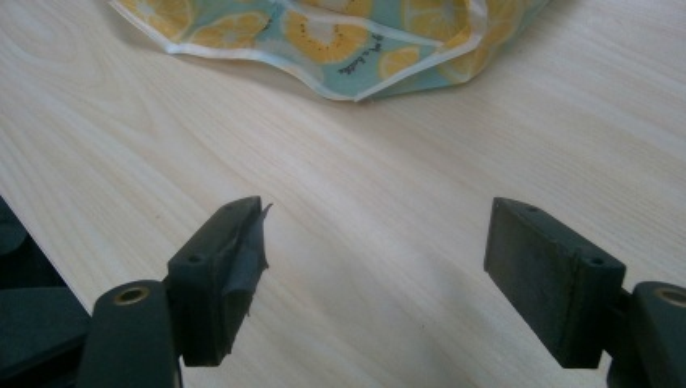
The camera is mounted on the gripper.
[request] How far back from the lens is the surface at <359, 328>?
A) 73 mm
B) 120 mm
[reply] B
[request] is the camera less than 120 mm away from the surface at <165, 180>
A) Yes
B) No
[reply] B
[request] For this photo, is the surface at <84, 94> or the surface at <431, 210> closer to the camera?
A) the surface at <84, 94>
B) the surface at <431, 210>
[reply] B
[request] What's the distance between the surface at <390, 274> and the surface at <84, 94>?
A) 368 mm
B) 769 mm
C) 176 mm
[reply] C
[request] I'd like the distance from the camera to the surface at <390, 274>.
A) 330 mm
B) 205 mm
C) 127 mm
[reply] C
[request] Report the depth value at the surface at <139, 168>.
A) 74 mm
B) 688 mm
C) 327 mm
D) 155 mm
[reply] D
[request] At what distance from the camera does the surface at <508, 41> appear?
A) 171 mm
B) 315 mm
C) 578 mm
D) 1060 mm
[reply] A
